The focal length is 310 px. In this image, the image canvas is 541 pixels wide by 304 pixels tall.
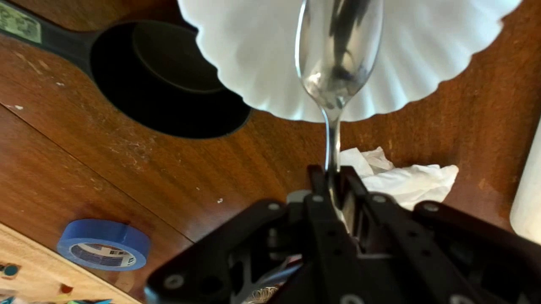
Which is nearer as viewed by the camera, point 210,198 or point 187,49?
point 187,49

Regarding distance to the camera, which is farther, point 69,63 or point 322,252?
point 69,63

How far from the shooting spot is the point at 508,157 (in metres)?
0.288

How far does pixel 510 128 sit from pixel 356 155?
0.416ft

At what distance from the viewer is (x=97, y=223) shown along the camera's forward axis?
1.258 feet

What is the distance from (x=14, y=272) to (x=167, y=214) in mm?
339

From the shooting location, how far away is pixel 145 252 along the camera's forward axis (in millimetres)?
421

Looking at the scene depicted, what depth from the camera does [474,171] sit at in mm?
305

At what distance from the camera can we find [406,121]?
25.5 cm

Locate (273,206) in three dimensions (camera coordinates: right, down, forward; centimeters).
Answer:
(0.0, 2.1, 11.9)

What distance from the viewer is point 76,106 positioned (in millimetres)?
245

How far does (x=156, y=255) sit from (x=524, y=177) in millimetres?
480

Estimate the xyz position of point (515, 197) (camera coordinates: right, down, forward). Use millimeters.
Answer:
(265, 50, 340)

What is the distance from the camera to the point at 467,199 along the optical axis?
0.345 meters

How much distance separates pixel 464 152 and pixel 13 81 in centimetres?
37.2

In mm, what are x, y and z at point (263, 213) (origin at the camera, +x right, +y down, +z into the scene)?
(-3, 22, 115)

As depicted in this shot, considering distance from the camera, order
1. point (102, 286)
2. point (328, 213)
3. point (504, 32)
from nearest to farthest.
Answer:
point (328, 213) < point (504, 32) < point (102, 286)

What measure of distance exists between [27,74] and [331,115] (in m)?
0.219

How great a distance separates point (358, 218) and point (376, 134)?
15.1 centimetres

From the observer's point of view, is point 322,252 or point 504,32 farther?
point 504,32

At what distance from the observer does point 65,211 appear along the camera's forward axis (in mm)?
375

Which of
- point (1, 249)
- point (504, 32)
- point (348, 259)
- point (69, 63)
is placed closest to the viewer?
point (348, 259)

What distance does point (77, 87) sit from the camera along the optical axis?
0.755ft
